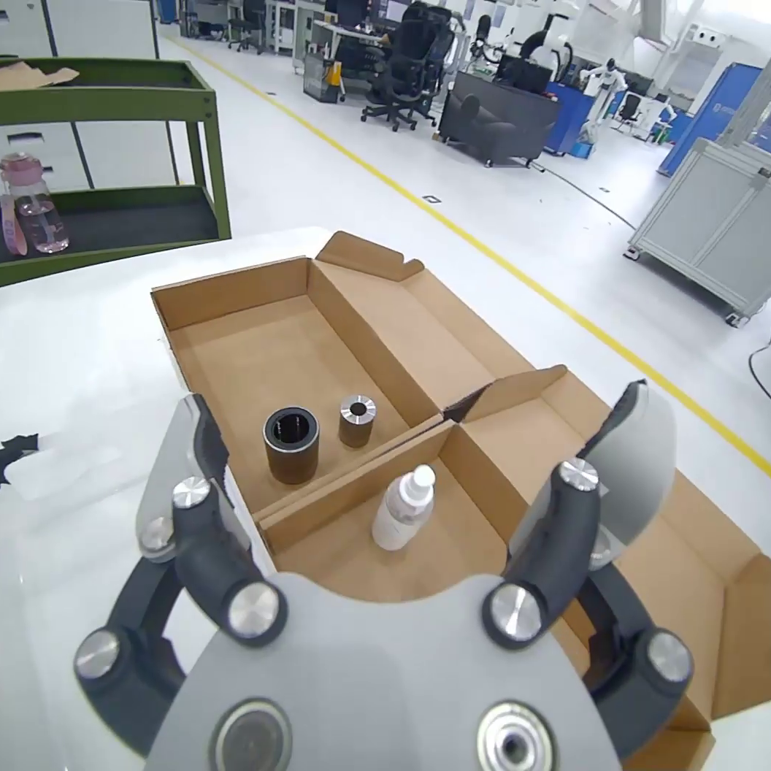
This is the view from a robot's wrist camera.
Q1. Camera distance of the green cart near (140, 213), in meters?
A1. I'd estimate 0.952m.

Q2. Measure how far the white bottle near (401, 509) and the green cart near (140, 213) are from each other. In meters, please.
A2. Around 1.145m.

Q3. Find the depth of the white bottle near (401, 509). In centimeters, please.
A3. Estimated at 26.7cm.

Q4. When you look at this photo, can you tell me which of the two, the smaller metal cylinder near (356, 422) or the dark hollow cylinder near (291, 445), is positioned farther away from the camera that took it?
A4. That would be the smaller metal cylinder.

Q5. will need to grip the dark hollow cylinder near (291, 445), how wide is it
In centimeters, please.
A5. Approximately 4.8cm.

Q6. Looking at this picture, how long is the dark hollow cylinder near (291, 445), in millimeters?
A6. It's 81mm long.

